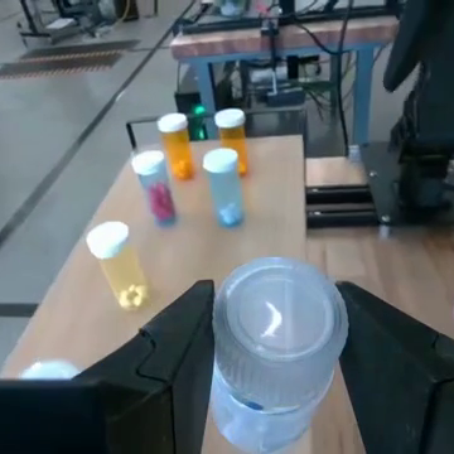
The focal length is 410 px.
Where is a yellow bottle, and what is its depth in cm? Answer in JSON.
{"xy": [111, 250], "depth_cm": 25.0}
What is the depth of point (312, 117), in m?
2.50
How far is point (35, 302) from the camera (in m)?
1.65
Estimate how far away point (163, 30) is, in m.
4.38
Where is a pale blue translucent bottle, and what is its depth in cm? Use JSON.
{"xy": [221, 158], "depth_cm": 31.5}
